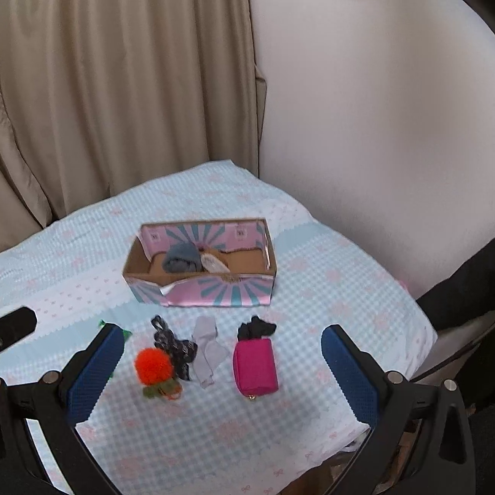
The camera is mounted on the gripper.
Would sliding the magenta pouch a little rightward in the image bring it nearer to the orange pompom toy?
No.
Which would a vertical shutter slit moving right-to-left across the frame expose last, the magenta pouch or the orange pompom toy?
The orange pompom toy.
